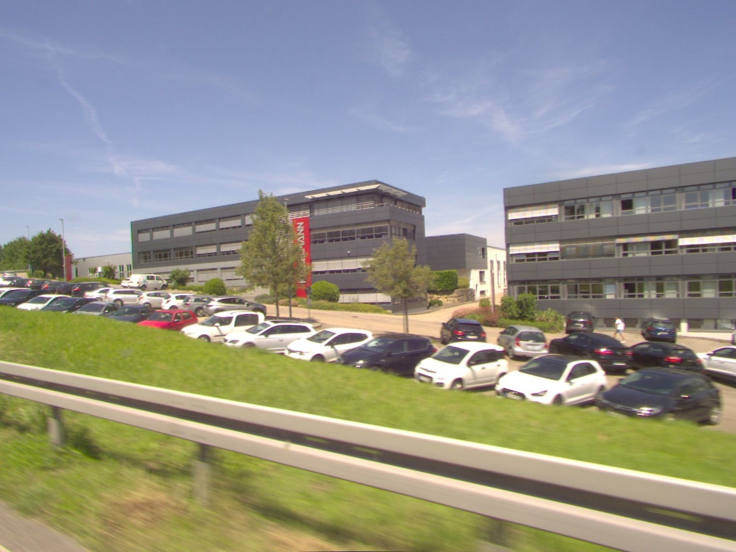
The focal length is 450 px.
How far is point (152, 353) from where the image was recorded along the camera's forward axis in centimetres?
1060

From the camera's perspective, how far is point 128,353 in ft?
34.1

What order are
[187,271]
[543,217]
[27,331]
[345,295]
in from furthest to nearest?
[187,271] > [345,295] > [543,217] > [27,331]

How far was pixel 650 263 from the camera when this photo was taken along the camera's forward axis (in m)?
36.3

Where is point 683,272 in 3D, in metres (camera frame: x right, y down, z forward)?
(24.06, -0.25, 35.31)

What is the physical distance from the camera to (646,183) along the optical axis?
36.4m

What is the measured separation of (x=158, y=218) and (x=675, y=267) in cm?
6749

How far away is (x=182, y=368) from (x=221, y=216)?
5779 cm

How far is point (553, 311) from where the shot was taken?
37.8 metres

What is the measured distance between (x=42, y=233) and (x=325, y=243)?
58.8 meters

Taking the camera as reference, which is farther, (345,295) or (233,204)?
(233,204)

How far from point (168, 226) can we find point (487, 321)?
177ft

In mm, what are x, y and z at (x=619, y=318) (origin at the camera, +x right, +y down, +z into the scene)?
(20402, 3294, 37277)

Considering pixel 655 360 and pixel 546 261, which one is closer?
pixel 655 360

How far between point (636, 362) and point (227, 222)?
5474 cm

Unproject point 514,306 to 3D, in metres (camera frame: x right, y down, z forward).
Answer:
(12.34, 2.43, 38.40)

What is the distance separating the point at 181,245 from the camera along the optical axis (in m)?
68.2

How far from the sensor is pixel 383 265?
2594 centimetres

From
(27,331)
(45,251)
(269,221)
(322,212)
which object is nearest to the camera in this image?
(27,331)

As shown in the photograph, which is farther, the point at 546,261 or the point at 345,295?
the point at 345,295

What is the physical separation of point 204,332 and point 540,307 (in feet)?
98.4

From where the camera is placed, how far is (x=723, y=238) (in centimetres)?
3425

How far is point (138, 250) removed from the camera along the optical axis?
2897 inches
